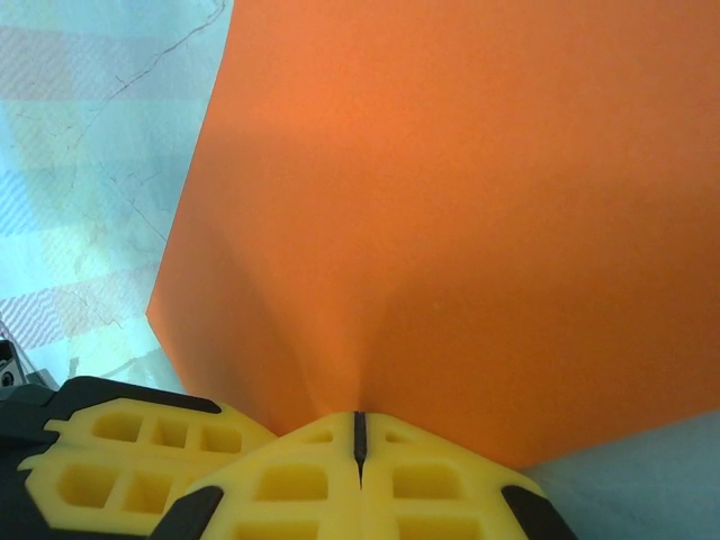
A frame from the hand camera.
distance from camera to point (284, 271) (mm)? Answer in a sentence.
The estimated depth of point (284, 271) from the camera is 102 millimetres.
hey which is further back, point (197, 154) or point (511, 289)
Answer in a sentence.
Between point (197, 154) and point (511, 289), the more distant from the lens is point (197, 154).
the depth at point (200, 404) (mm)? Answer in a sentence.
From the look of it, point (200, 404) is 121 millimetres from the camera.
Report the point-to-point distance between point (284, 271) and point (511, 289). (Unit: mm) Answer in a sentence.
Measured in 3D, the distance from point (284, 271) to point (511, 289) is 54 millimetres.
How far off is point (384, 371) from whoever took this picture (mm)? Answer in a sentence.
The camera sees point (384, 371) at a depth of 87 millimetres.
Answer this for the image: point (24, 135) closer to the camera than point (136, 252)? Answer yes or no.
no
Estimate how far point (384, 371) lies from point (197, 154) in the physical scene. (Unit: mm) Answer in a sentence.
Point (384, 371) lies at a distance from point (197, 154) of about 74 millimetres.
